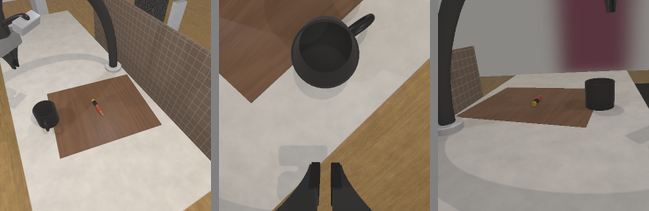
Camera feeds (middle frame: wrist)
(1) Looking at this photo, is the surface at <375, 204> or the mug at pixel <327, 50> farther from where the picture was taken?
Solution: That would be the surface at <375, 204>.
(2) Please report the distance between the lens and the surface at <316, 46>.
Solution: Maybe 41 cm.
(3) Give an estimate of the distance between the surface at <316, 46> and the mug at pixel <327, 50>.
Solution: About 2 cm.
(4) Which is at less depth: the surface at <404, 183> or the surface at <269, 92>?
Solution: It's the surface at <269, 92>.
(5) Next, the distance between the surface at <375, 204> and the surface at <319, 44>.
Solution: Roughly 147 cm in a straight line.
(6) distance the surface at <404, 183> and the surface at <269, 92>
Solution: About 137 cm, straight-line.
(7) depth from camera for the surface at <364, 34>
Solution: Looks like 41 cm.
